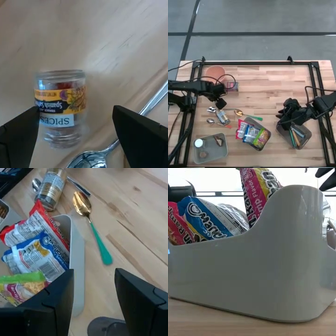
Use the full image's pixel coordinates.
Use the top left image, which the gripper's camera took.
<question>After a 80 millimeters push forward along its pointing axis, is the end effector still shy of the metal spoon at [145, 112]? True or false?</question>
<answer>false</answer>
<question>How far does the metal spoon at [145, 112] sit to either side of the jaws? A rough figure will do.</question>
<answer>71 millimeters to the right</answer>
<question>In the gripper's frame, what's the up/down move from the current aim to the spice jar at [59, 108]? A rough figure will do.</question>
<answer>6 millimeters up</answer>
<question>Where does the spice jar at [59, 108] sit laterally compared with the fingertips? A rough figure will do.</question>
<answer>12 millimeters to the left</answer>
